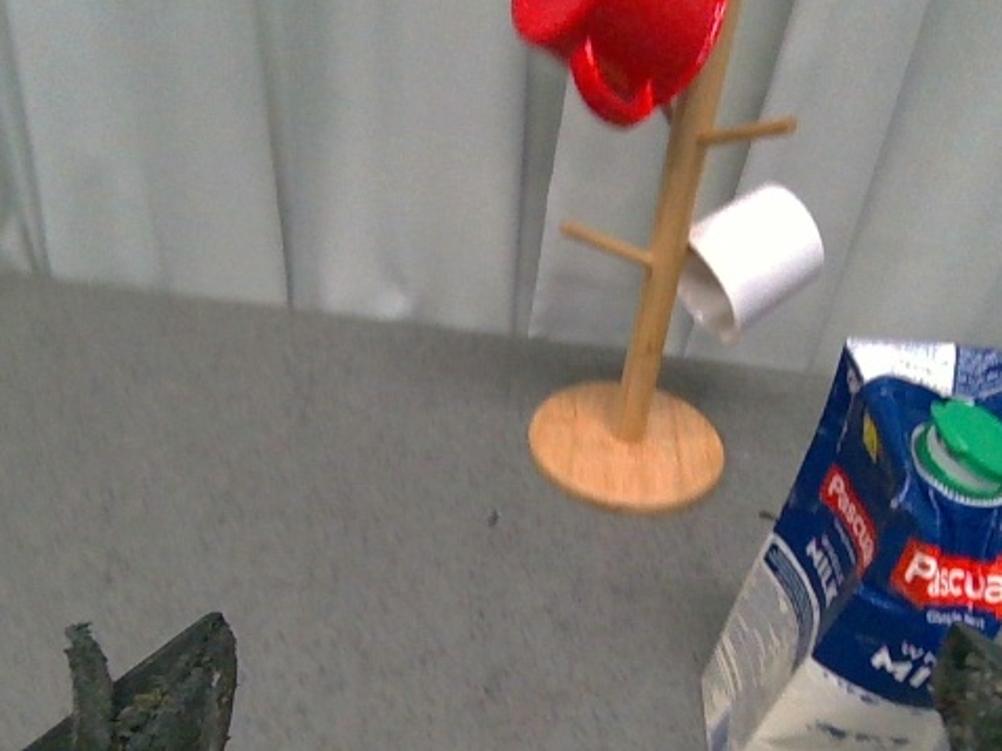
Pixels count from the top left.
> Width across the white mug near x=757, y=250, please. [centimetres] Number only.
6.3
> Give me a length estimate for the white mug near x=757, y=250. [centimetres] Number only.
9.3
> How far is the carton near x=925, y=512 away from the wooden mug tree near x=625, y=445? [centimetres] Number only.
30.9
